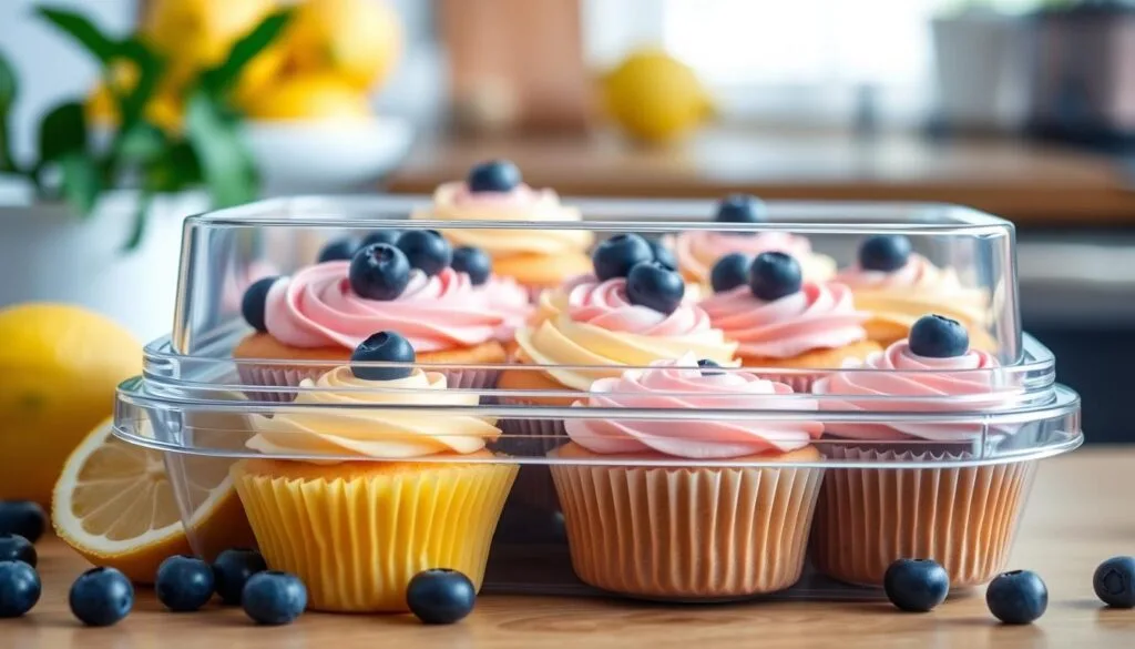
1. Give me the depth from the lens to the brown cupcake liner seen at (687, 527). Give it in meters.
0.634 meters
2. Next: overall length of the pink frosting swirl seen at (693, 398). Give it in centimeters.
6.4 centimeters
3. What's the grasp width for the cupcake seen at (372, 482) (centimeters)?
6.8 centimeters
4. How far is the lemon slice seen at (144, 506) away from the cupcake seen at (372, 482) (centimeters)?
8.7 centimeters
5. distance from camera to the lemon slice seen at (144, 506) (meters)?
0.684 meters
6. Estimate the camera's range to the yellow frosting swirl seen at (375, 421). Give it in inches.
24.7 inches
